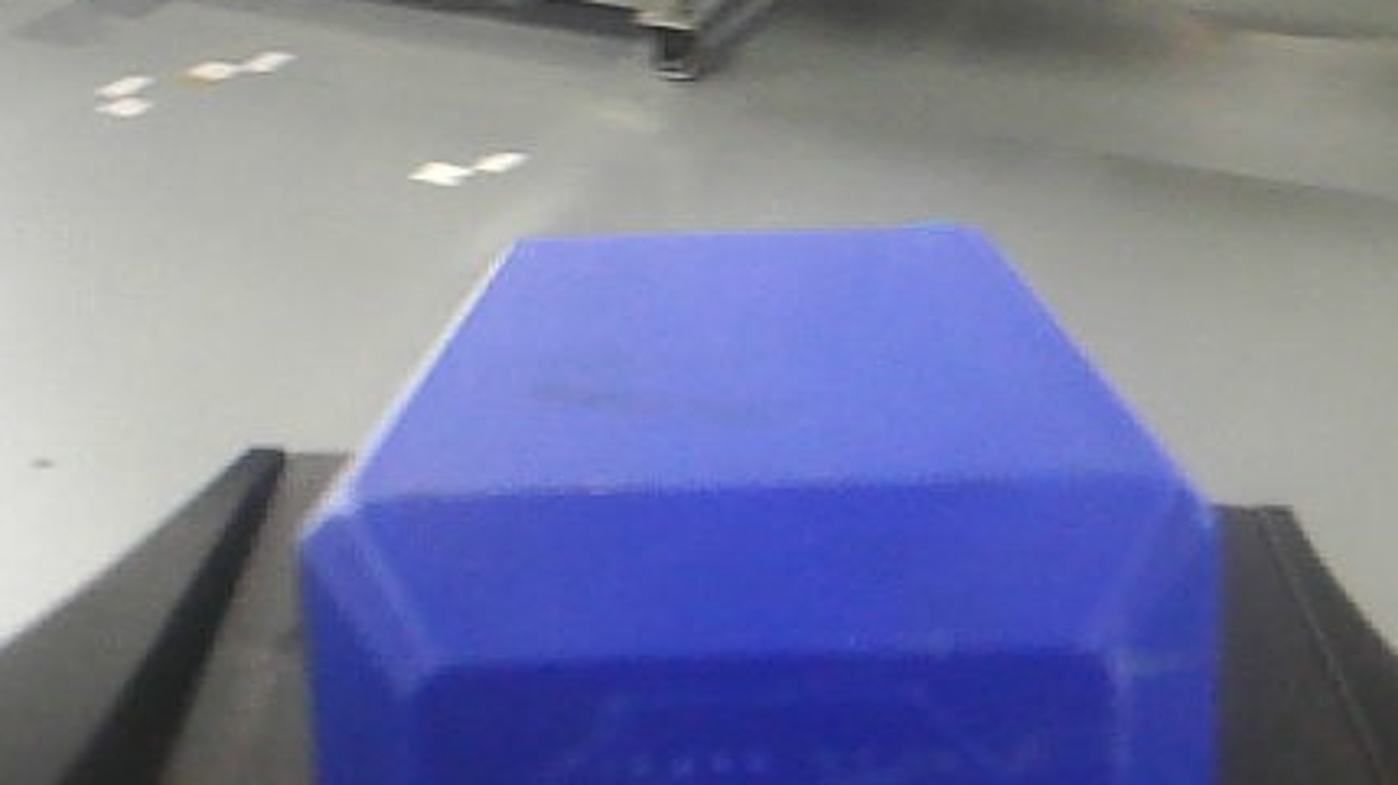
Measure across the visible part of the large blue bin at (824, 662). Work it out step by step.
Actual size ≈ 4.5 cm
Endpoints: (311, 662), (1210, 662)
Apparent size = 1210 − 311 = 899 px
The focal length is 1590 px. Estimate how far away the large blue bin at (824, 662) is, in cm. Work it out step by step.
Depth = focal length × actual size ÷ apparent size = 1590 × 4.5 ÷ 899 = 8.0 cm
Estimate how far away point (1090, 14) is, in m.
2.544
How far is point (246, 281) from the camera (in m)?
2.076
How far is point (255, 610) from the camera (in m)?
0.102
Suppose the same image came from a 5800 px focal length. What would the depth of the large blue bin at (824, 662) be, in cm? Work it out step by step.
Depth = focal length × actual size ÷ apparent size = 5800 × 4.5 ÷ 899 = 29.0 cm
